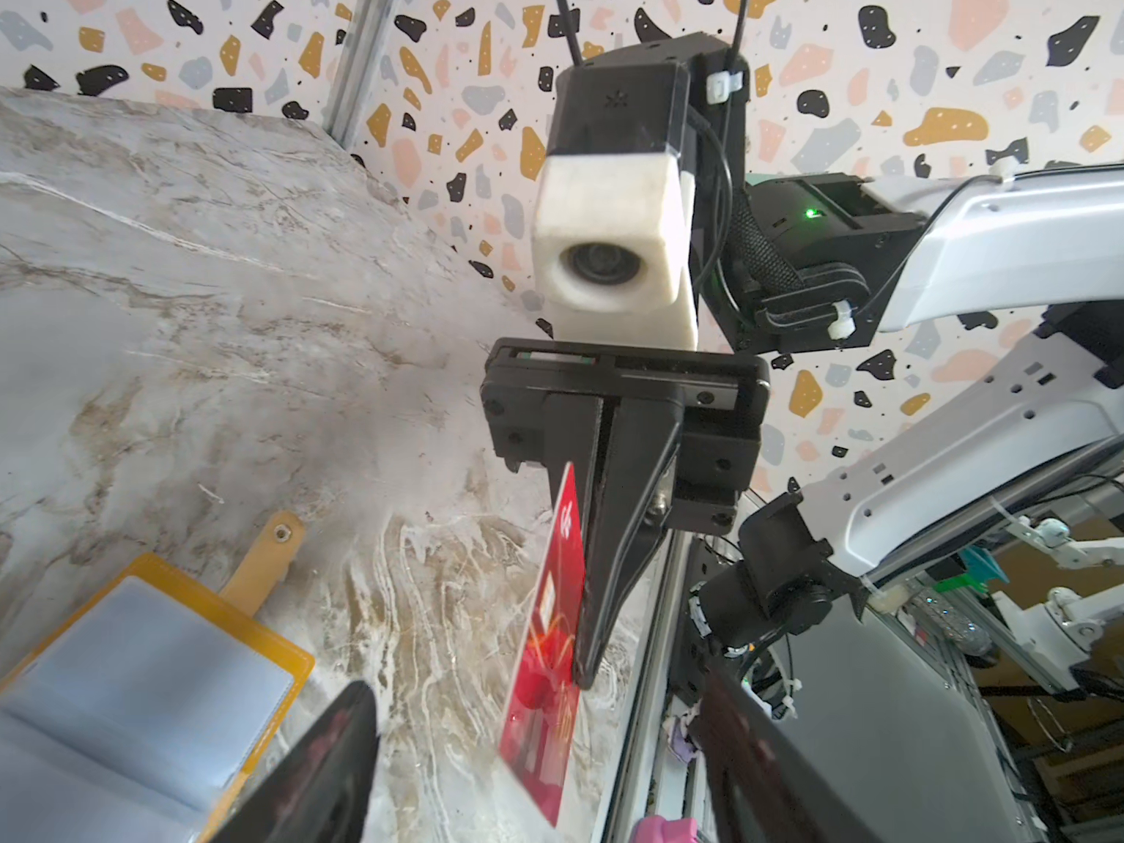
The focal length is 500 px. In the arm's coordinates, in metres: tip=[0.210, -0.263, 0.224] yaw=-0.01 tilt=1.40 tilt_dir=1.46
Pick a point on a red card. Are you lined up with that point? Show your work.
Red card: pixel (547, 650)
Going straight down, the gripper lands at: (532, 714)
Offset right in the picture: about 0.002 m
Offset up in the picture: about 0.012 m
Picture right, in the arm's axes = (cos(yaw), sin(yaw)) = (cos(-0.01), sin(-0.01)) = (1.000, -0.010)
Picture up, in the arm's axes = (-sin(yaw), cos(yaw)) = (0.010, 1.000)
Move = offset right * picture right + offset up * picture up = 0.002 * (1.000, -0.010) + 0.012 * (0.010, 1.000) = (0.002, 0.012) m
New position = tip + move = (0.210, -0.263) + (0.002, 0.012) = (0.212, -0.251) m
Distance to move = sqrt(0.002^2 + 0.012^2) = 0.012 m
Lined up (within 0.02 m)? 0.012 < 0.02, so yes
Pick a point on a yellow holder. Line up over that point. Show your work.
Yellow holder: pixel (71, 688)
Going straight down, the gripper lands at: (532, 714)
Offset right in the picture: about -0.109 m
Offset up in the picture: about 0.061 m
Picture right, in the arm's axes = (cos(yaw), sin(yaw)) = (cos(-0.01), sin(-0.01)) = (1.000, -0.010)
Picture up, in the arm's axes = (-sin(yaw), cos(yaw)) = (0.010, 1.000)
Move = offset right * picture right + offset up * picture up = -0.109 * (1.000, -0.010) + 0.061 * (0.010, 1.000) = (-0.108, 0.062) m
New position = tip + move = (0.210, -0.263) + (-0.108, 0.062) = (0.102, -0.201) m
Distance to move = sqrt((-0.108)^2 + 0.062^2) = 0.125 m
Lined up before the move (within 0.02 m)? 0.125 >= 0.02, so no
